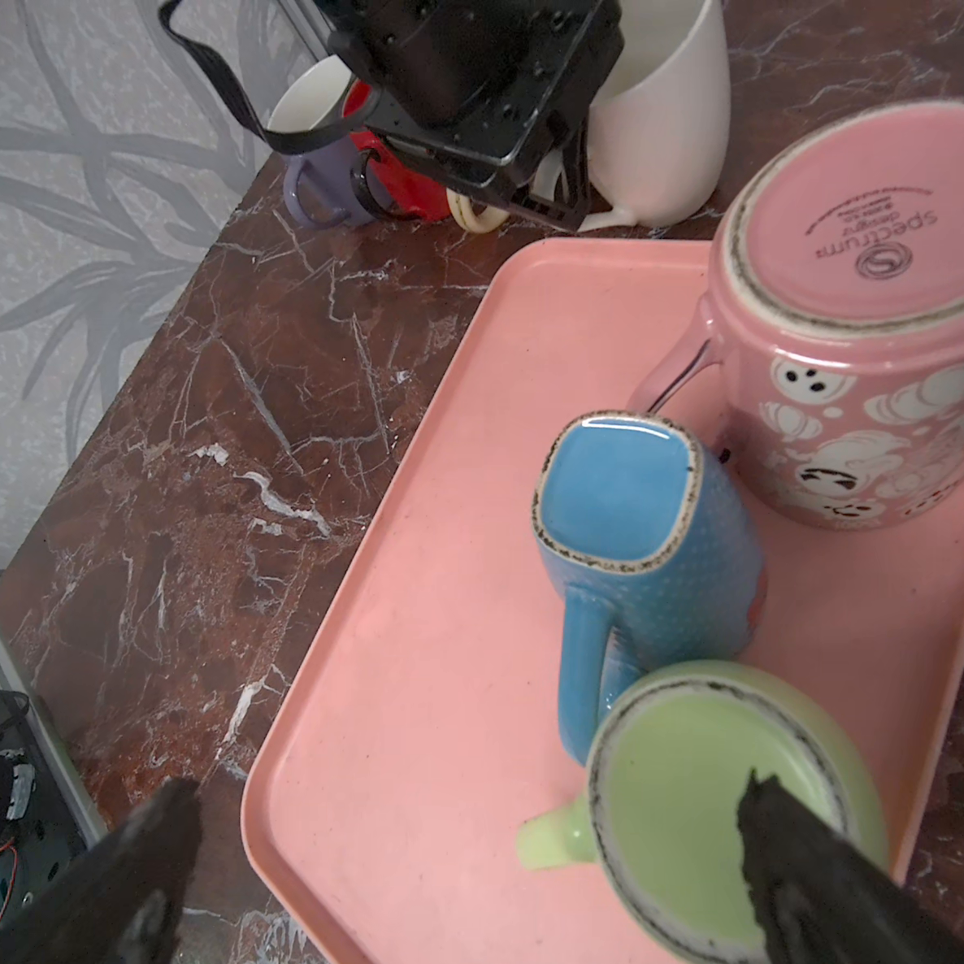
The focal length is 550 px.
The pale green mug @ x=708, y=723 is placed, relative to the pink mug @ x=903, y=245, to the left in this shot.
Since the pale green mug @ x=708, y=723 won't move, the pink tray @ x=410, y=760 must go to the right in the image to meet it.
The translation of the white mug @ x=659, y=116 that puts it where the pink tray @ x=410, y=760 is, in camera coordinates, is 12.0 centimetres left, 29.4 centimetres down and 1.8 centimetres forward.
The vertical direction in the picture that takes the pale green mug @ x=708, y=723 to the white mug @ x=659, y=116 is up.
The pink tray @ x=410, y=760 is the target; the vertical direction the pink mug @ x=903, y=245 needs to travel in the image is down.
